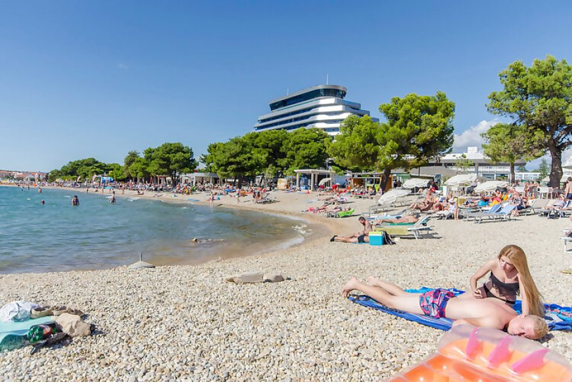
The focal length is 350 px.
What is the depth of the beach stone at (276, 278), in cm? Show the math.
Endpoints: (263, 278), (285, 278)
Physical size ≈ 38.4 cm
Size in pixels = 285 − 263 = 22 px
Distance from the camera = focal length × physical size ÷ size in pixels = 350 × 38.4 ÷ 22 = 610.9 cm
